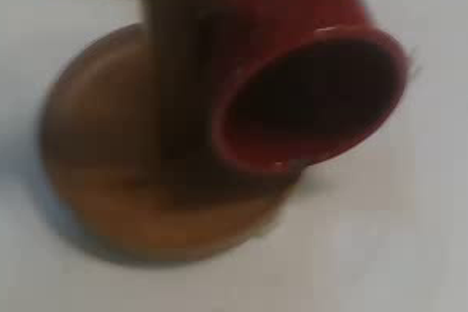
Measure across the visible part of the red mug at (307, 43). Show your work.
Physical size ≈ 7.9 cm
Opposite edges: (209, 89), (368, 15)
Size in pixels = √((368 − 209)² + (89 − 15)²) = 175 px
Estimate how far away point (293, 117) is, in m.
0.50
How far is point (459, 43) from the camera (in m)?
0.58
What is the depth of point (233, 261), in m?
0.51
